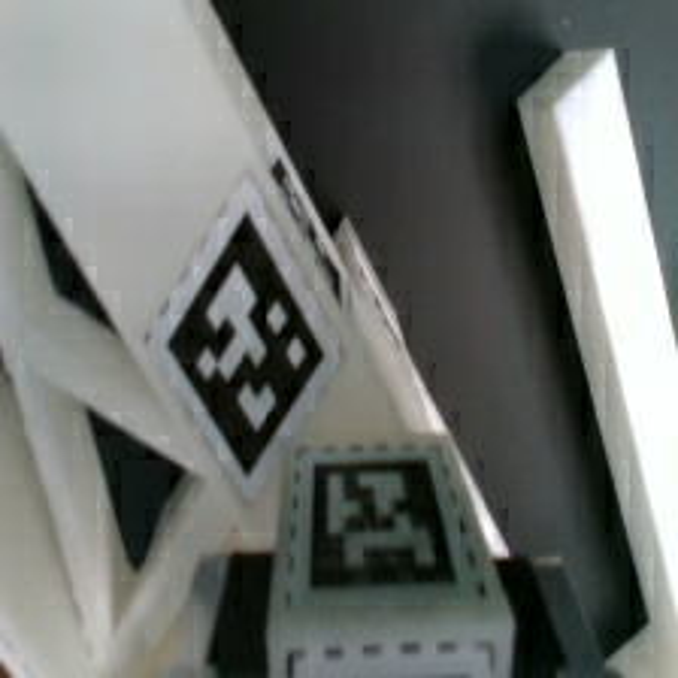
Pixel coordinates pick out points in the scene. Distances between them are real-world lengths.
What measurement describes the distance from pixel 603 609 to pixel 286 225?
0.659ft

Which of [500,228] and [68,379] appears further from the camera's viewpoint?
[500,228]

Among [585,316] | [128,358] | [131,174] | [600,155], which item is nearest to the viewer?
[131,174]

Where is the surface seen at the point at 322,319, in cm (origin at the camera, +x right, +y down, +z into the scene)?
(-0.4, -0.2, 9.1)

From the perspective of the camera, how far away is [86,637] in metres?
0.114

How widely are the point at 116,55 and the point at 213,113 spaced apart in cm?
1.6

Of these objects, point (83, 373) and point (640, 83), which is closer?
point (83, 373)

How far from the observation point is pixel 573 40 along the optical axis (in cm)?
17.7

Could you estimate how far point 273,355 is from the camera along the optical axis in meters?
0.092

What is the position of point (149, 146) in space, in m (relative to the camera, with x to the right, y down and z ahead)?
(-0.034, -0.018, 0.084)

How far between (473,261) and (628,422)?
0.208 feet

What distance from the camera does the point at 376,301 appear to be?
0.174 metres

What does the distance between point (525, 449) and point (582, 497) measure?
0.030 meters

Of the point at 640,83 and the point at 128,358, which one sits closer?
the point at 128,358

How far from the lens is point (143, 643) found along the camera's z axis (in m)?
0.115

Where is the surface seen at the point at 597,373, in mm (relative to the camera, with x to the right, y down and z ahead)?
(99, 9, 187)

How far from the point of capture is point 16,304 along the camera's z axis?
100 mm

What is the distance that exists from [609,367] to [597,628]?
0.086 m

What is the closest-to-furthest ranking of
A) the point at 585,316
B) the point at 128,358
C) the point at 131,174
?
the point at 131,174 → the point at 128,358 → the point at 585,316

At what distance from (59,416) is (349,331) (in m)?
0.069

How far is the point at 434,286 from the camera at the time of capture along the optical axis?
0.190 metres

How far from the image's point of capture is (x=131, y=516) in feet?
0.652

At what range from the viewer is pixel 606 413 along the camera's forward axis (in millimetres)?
190
